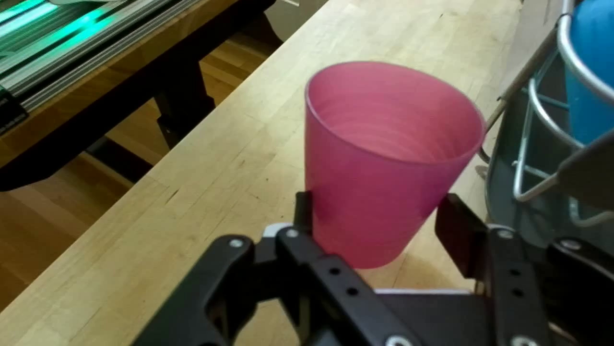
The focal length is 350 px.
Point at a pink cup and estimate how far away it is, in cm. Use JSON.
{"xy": [395, 125], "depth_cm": 17.4}
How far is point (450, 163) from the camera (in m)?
0.123
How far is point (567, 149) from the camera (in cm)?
22.9
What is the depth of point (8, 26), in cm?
40.4
